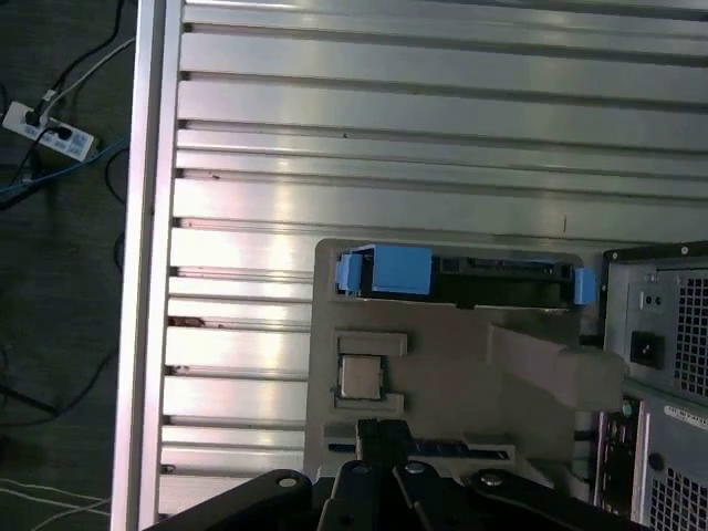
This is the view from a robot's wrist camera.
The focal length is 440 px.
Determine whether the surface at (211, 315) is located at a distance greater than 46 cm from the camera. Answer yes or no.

No

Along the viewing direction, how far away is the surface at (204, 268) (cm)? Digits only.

35.4

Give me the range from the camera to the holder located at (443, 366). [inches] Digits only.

13.7

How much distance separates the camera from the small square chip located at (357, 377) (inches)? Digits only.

13.3

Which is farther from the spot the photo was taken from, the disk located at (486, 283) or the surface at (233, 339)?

surface at (233, 339)

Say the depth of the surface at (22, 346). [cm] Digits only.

116.2

